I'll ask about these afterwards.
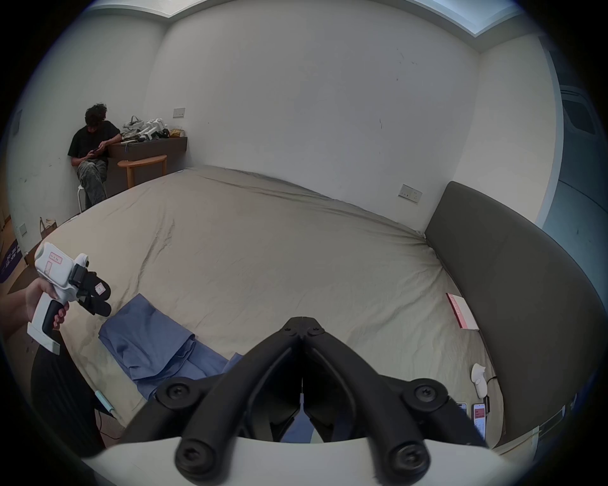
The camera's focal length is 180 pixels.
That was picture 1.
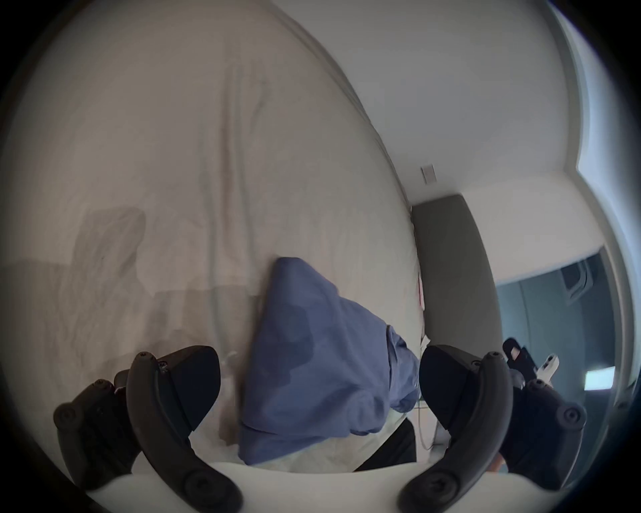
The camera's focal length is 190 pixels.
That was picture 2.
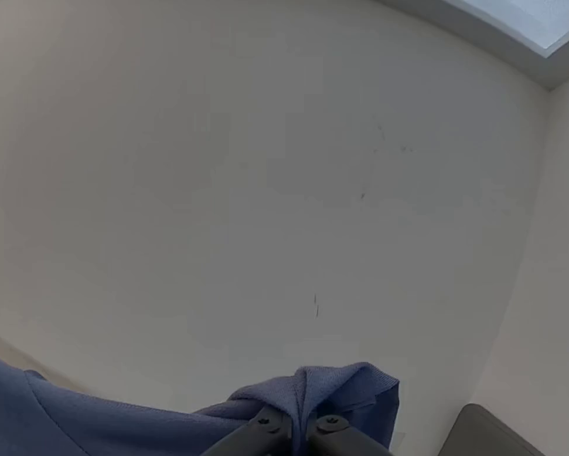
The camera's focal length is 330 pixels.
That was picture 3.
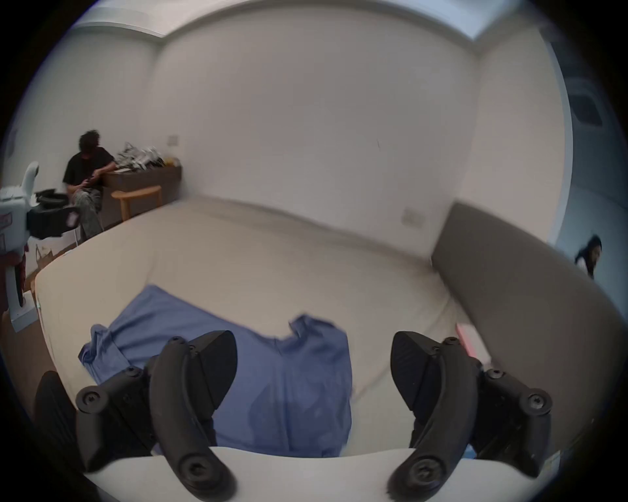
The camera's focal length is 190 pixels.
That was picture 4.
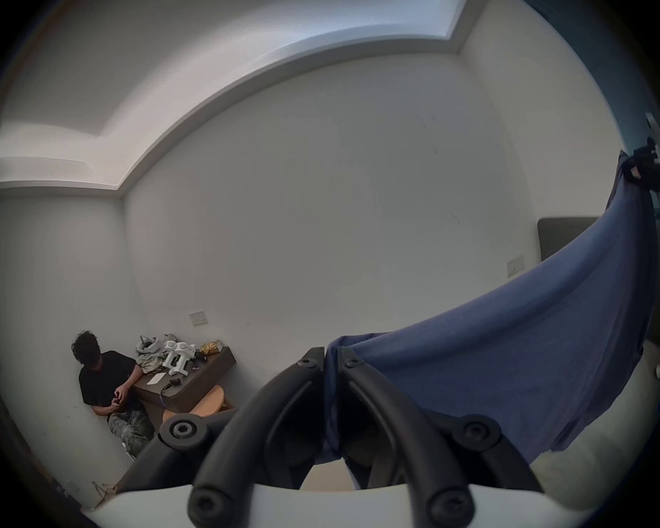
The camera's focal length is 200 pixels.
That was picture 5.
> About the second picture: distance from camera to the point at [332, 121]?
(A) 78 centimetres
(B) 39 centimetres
(B)
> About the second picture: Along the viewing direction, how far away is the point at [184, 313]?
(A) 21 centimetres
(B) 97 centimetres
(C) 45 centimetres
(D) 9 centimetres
(D)
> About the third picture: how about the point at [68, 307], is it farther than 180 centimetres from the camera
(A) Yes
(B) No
(B)
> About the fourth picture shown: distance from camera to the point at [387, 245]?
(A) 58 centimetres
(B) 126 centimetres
(B)
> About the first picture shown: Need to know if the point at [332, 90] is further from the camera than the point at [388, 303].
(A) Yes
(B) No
(A)
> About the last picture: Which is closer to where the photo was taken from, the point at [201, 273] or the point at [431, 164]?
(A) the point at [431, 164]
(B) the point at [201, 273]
(A)
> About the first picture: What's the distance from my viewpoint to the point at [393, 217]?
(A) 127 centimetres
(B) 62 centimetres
(A)
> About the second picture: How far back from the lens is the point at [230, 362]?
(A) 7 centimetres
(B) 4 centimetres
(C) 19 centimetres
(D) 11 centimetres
(D)
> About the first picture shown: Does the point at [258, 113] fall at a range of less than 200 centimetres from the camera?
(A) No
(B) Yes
(B)
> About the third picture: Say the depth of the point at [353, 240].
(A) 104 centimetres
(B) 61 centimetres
(A)
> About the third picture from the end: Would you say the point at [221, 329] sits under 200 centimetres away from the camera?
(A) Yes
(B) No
(A)
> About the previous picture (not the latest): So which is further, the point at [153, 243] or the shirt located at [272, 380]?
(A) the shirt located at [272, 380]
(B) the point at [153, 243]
(B)
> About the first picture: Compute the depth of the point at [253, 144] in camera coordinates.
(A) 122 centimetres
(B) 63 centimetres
(A)
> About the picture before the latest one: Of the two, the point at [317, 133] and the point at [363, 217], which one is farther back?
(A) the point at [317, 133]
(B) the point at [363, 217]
(B)
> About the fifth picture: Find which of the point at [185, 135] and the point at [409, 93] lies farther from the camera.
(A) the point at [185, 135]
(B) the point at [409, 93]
(A)
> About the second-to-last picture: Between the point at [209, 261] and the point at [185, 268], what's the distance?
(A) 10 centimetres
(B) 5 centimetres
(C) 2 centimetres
(A)
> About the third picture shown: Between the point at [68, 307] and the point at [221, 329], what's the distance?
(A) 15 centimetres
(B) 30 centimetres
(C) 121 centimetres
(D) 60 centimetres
(D)
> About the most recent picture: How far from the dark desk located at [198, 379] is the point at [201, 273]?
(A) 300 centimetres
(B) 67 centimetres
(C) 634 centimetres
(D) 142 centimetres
(B)
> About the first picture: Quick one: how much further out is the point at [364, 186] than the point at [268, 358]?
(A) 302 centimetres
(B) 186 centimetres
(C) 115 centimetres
(C)
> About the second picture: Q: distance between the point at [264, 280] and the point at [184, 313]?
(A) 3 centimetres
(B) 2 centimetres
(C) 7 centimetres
(C)
